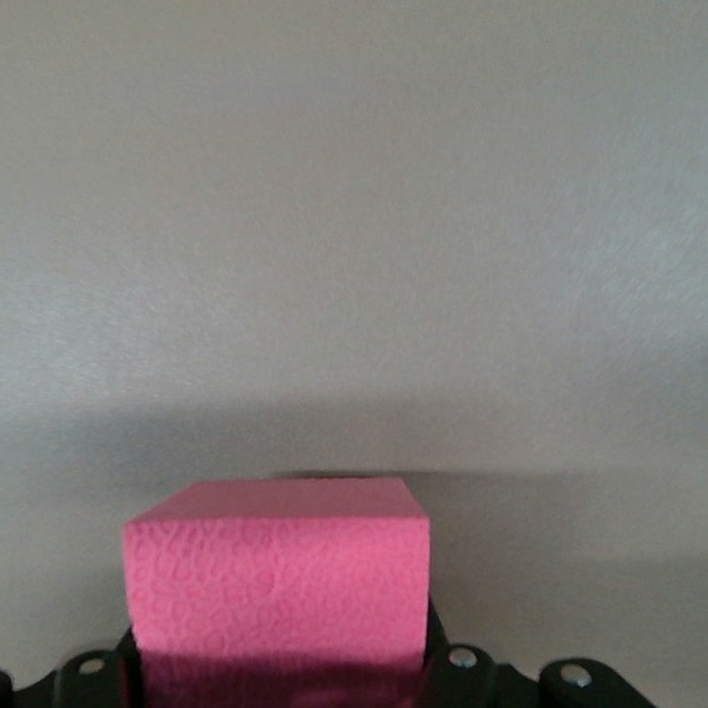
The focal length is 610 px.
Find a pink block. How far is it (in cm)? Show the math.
Position in the image: (278, 590)
Edges: (130, 614), (425, 614)
Apparent size = 425 - 130 = 295 px
True size ≈ 5.7 cm
Distance = focal length * true size / apparent size = 610 * 5.7 / 295 = 11.8 cm
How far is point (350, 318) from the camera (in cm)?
18.7
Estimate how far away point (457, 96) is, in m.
0.18
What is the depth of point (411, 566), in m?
0.12
